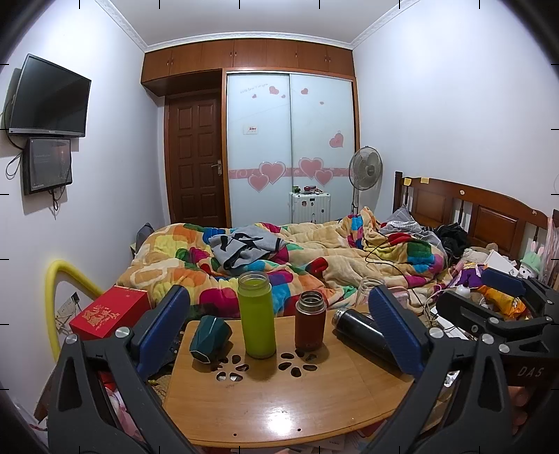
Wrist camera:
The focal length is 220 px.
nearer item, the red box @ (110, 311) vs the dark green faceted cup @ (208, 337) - the dark green faceted cup
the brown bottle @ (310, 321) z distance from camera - 1.2 ft
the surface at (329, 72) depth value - 6.7 ft
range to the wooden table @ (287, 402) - 0.9 ft
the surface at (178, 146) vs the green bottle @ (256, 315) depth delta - 7.4 ft
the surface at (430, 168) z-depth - 4.3 ft
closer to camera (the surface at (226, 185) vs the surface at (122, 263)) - the surface at (122, 263)
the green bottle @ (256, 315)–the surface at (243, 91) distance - 7.8 ft
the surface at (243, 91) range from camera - 6.7 ft
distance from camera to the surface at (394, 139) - 5.5 ft
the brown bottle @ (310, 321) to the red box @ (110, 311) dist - 1.9 ft
